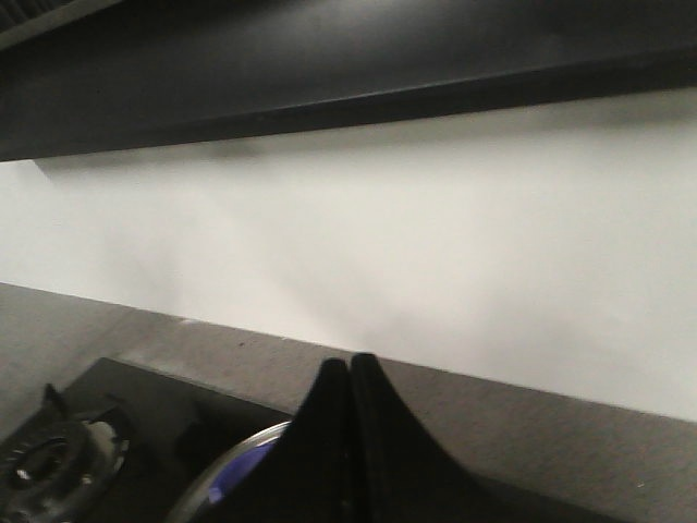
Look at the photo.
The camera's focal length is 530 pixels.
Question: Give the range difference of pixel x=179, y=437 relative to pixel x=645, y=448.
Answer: 17.8 cm

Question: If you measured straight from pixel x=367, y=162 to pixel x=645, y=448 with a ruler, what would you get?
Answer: 32.8 cm

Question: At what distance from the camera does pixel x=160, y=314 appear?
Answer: 84.9 cm

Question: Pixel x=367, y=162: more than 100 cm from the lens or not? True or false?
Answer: false

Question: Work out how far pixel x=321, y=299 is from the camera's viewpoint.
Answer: 60.0 cm

